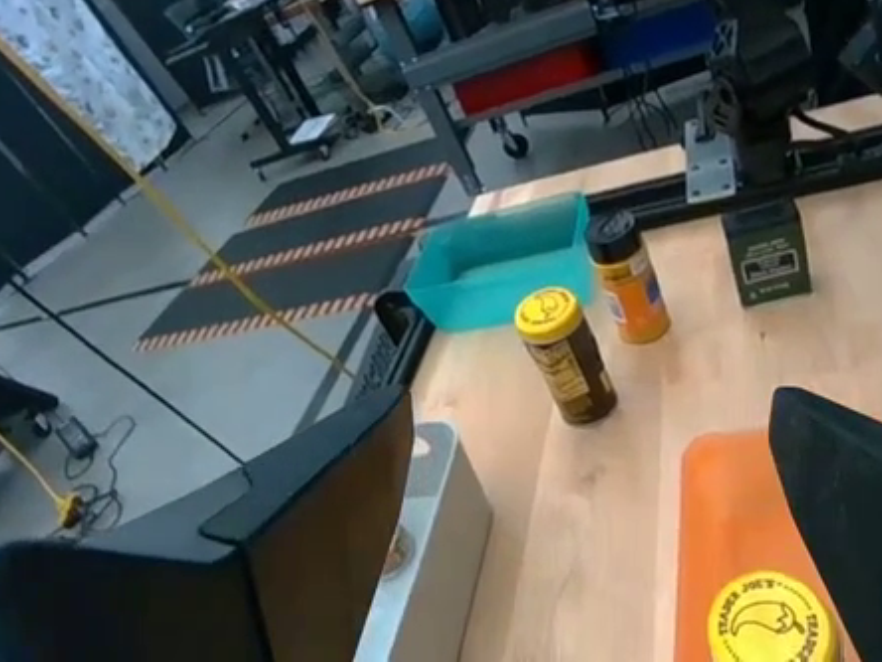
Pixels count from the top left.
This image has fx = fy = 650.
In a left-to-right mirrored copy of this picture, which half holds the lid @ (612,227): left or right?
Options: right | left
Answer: left
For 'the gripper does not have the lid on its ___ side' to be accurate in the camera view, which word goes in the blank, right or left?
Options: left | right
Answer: left
